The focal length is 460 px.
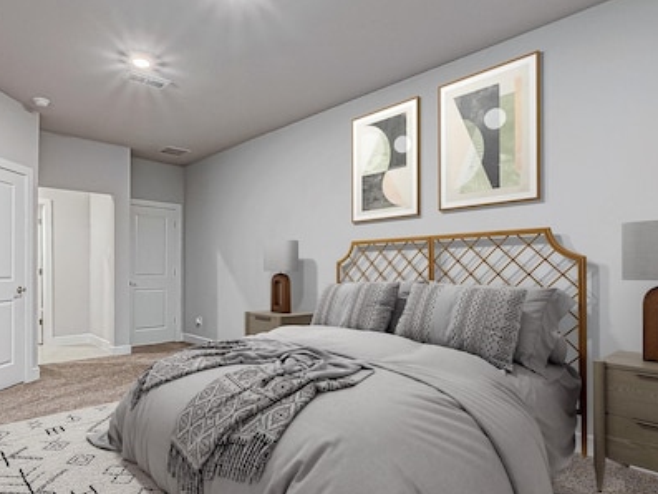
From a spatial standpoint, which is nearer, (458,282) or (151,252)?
(458,282)

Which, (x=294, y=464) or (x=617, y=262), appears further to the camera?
(x=617, y=262)

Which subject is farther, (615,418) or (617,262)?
(617,262)

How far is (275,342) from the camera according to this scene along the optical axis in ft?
8.57

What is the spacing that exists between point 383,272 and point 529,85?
5.59 ft

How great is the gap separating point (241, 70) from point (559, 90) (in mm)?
2212

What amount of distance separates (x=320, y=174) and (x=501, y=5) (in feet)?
7.09

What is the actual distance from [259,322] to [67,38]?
2.79m

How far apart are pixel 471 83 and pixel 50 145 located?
447 cm

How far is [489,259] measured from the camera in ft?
10.7

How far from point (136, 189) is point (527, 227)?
496 centimetres

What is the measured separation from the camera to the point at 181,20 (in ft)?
9.35

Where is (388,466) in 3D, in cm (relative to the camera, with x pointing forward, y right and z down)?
(137, 18, 66)

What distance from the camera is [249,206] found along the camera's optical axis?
543cm

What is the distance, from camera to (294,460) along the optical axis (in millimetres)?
1453

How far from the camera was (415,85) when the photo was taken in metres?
3.76

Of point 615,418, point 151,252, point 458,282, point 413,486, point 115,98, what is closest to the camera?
point 413,486

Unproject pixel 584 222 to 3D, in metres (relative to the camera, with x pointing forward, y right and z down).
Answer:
(2.88, 1.51, -0.14)

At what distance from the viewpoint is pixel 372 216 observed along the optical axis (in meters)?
4.01

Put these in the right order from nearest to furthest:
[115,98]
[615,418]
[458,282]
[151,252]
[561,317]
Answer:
[615,418]
[561,317]
[458,282]
[115,98]
[151,252]

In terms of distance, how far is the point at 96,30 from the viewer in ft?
9.62

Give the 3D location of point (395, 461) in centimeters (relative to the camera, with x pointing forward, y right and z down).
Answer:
(139, 20, 66)

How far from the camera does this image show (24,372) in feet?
13.4
